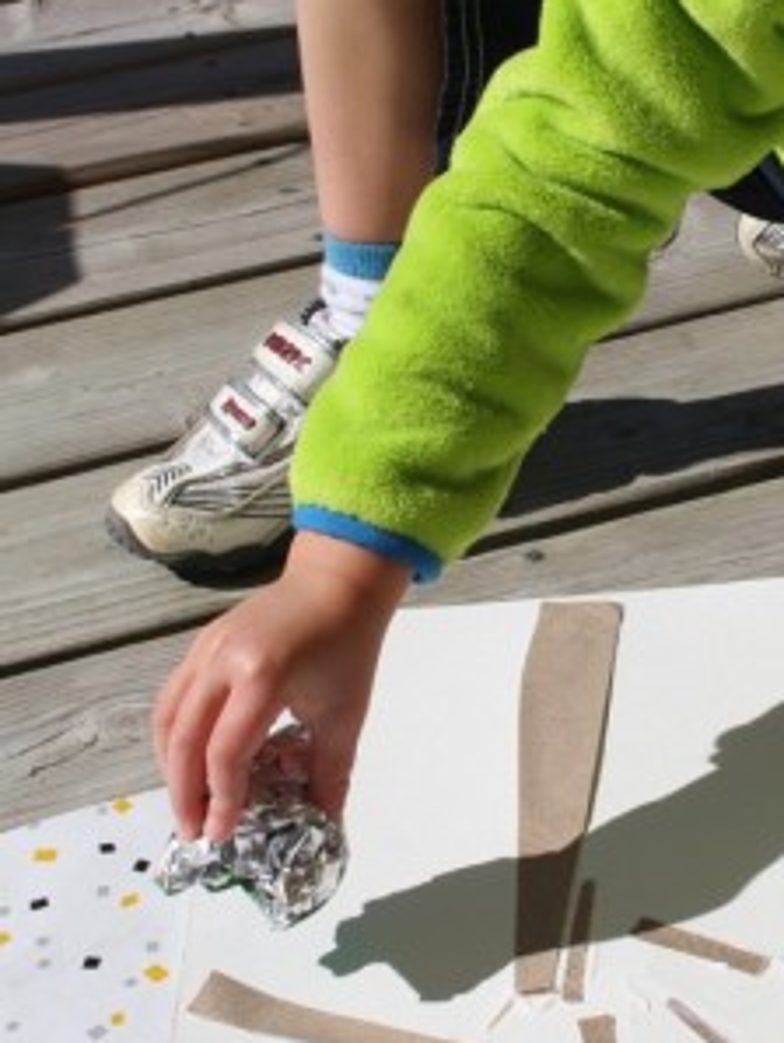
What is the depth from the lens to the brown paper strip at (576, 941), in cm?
102.2
